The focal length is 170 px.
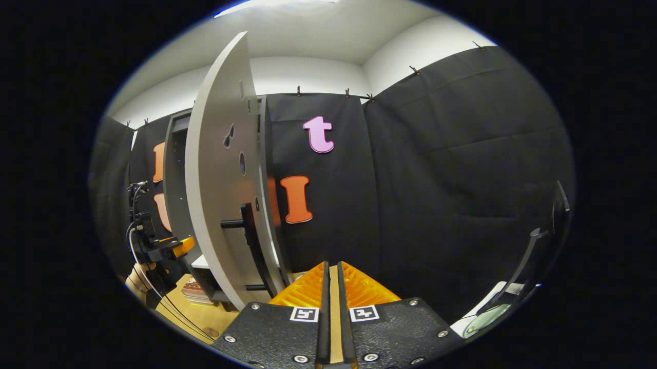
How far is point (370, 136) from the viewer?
1.654 feet

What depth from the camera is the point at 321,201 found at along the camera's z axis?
0.453 metres

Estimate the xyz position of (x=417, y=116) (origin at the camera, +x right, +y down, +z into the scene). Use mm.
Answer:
(228, -213, 343)

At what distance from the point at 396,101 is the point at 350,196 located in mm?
360

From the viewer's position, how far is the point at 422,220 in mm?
359

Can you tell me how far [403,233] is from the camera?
0.411 meters

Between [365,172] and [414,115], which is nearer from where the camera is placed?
[414,115]

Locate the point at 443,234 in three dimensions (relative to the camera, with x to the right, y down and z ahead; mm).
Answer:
(267, 124, 304)

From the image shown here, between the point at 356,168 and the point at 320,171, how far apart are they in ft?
0.362

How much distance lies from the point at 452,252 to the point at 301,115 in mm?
588

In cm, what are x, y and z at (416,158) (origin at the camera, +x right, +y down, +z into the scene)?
(21.8, -8.7, 36.8)

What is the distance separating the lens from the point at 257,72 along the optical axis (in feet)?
2.794

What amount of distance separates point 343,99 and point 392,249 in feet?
1.925

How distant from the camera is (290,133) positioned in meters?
0.438

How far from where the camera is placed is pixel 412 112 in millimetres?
354

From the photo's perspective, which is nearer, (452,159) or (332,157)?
(452,159)

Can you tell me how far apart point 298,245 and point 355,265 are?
201 mm

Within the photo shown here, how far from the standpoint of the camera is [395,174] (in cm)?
43.2

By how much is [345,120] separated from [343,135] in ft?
0.213

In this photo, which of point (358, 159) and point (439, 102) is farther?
point (358, 159)

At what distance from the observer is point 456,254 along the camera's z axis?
0.875 feet
